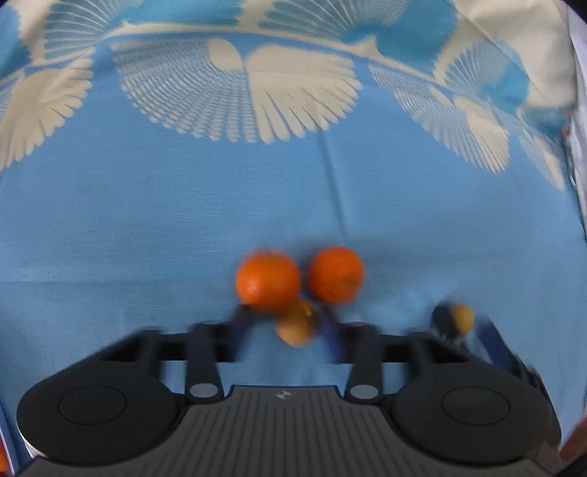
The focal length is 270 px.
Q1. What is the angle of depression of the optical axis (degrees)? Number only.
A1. 66

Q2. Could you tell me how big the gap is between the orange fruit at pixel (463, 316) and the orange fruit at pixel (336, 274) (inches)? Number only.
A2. 3.0

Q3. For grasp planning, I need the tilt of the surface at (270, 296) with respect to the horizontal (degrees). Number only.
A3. 30

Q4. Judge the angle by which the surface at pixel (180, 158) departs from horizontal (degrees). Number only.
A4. 0

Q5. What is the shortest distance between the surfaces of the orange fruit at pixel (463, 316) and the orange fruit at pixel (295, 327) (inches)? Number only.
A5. 4.0

